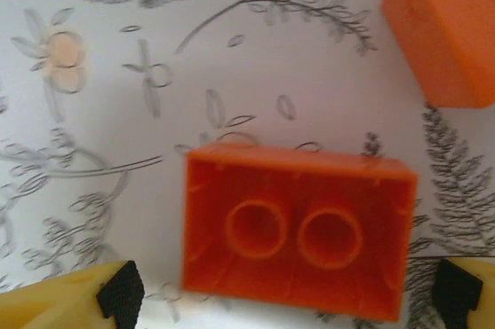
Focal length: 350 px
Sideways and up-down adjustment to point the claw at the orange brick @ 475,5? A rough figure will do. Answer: 29 mm to the right; 68 mm up
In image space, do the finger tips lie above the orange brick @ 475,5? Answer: no
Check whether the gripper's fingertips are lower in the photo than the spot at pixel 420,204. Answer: yes
